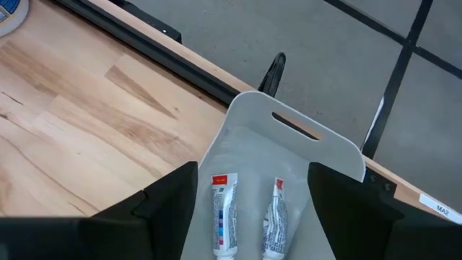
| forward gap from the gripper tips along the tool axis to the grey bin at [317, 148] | 0.13 meters. |
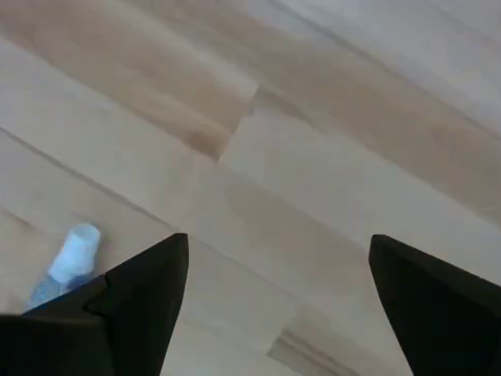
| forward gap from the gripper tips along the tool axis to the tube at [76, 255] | 0.06 meters. |
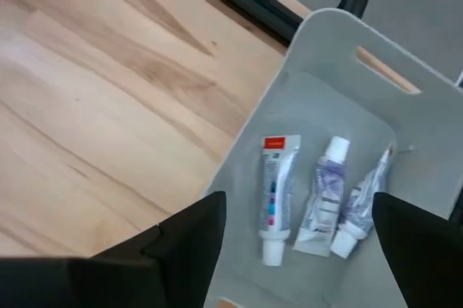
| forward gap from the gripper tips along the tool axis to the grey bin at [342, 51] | 0.12 meters. |
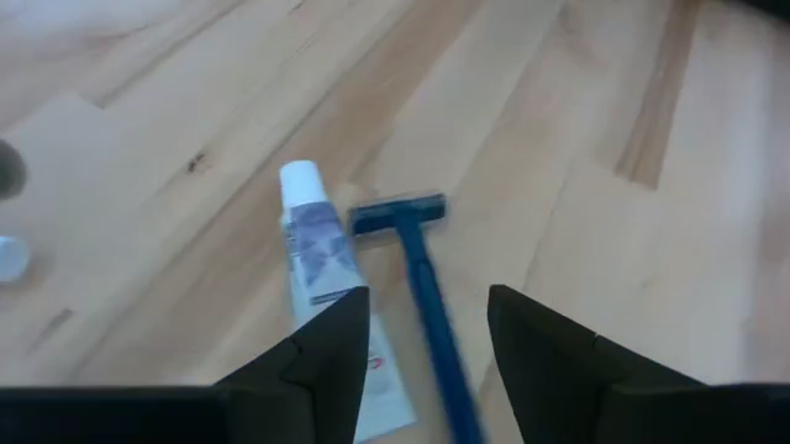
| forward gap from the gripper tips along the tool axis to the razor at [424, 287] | 0.04 meters. |
